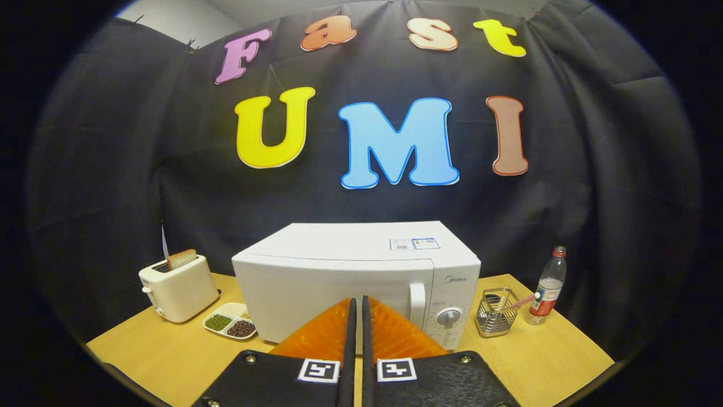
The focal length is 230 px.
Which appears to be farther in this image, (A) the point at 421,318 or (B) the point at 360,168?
(B) the point at 360,168

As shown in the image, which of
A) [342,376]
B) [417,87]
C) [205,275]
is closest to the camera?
[342,376]

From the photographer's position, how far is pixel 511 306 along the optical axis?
33.4cm

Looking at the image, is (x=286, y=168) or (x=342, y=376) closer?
(x=342, y=376)

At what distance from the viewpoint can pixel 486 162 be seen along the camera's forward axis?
0.615 metres

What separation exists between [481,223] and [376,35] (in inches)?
32.85

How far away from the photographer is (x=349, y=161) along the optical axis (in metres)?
0.689

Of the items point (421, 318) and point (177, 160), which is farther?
point (177, 160)

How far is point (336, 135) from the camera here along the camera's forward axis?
0.687 meters

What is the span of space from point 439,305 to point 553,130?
74.1 cm

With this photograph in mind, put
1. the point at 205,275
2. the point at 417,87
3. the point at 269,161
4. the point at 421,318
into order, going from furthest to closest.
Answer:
the point at 269,161 > the point at 417,87 > the point at 205,275 > the point at 421,318

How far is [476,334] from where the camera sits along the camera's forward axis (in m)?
0.366

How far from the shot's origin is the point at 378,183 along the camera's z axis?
68.0 cm

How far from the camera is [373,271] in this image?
299 millimetres

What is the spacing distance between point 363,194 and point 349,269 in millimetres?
411

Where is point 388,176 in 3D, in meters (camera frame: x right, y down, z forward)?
(0.080, -0.092, 0.671)

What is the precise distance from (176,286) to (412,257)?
0.552m

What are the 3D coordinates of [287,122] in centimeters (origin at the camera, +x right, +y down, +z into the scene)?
(-24.6, -31.0, 70.3)

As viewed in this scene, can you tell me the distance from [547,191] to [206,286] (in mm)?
1080

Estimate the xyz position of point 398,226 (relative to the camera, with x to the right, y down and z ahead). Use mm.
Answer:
(82, 59, 514)

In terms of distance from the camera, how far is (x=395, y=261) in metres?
0.312

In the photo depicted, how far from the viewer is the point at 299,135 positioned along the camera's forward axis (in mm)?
701

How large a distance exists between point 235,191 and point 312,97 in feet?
1.482
